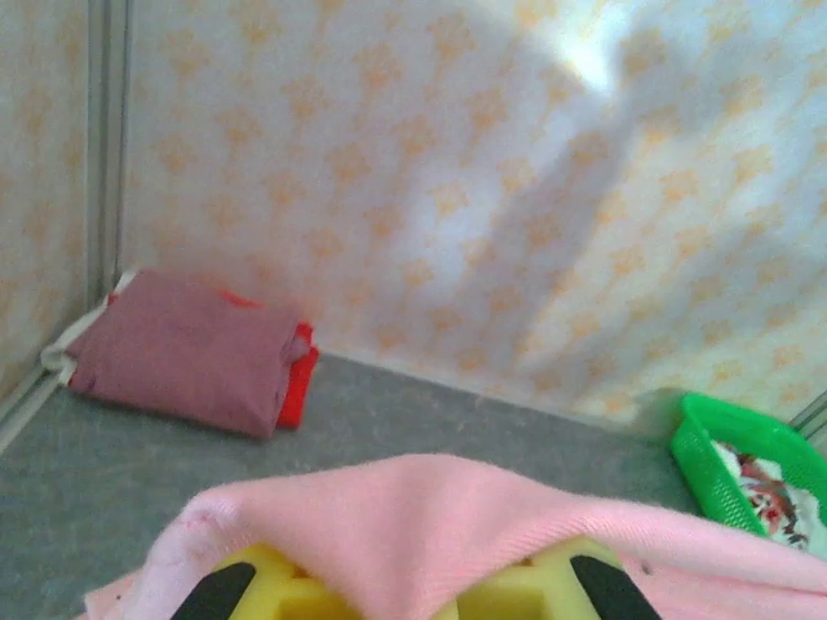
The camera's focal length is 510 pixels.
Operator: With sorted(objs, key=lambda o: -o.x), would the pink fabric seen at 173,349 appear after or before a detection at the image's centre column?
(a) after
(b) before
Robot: a
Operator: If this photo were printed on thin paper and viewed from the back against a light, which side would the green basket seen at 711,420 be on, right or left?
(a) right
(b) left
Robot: b
